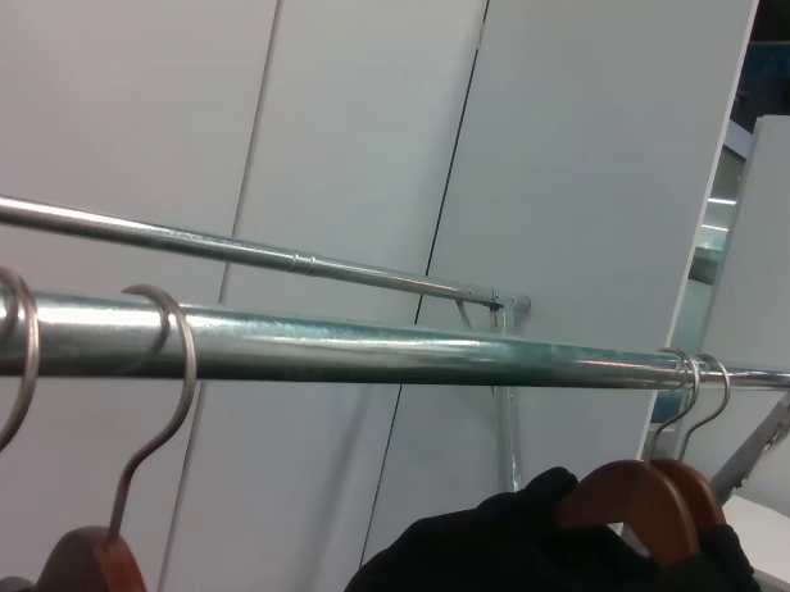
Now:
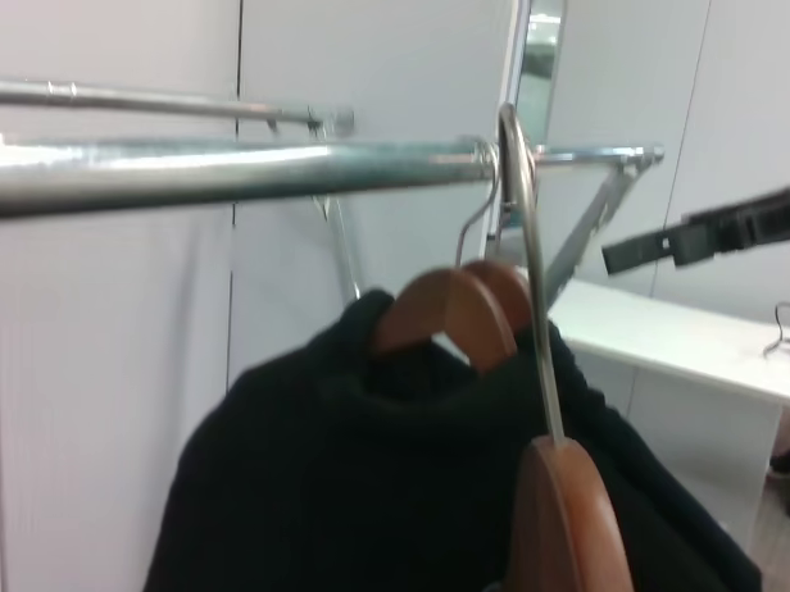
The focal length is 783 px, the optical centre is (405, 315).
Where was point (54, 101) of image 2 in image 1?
[297, 268]
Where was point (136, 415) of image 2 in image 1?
[288, 551]
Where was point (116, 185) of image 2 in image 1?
[426, 360]
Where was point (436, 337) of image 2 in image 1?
[612, 525]
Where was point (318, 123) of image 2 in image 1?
[499, 307]
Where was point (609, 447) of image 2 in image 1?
out of view
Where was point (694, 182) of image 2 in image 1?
out of view
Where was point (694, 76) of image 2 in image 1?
out of view
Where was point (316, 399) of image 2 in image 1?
[494, 563]
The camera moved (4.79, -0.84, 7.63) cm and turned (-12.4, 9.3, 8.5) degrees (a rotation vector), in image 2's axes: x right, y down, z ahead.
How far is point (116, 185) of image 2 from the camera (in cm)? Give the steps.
Same point in image 1: (426, 360)
Lens distortion: small
Without the rotation = (426, 360) rotated by (12.4, -9.3, -8.5) degrees = (292, 195)
Parallax in x = 292 - 116 = 176 px
Pixels from centre = 292 - 405 = -113 px
Depth = (focal length * move right - pixels from centre * move ahead) / parallax = (783 * 4.79 - (-113) * 7.63) / 176 = (3750.57 - (-862.19)) / 176 = 4612.76 / 176 = 26.2 cm
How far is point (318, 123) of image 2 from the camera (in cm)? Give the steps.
Same point in image 1: (499, 307)
Lens distortion: small
Without the rotation = (499, 307) rotated by (12.4, -9.3, -8.5) degrees = (357, 131)
Parallax in x = 357 - 318 = 39 px
Pixels from centre = 357 - 405 = -48 px
Depth = (focal length * move right - pixels from centre * move ahead) / parallax = (783 * 4.79 - (-48) * 7.63) / 39 = (3750.57 - (-366.24)) / 39 = 4116.81 / 39 = 105.6 cm
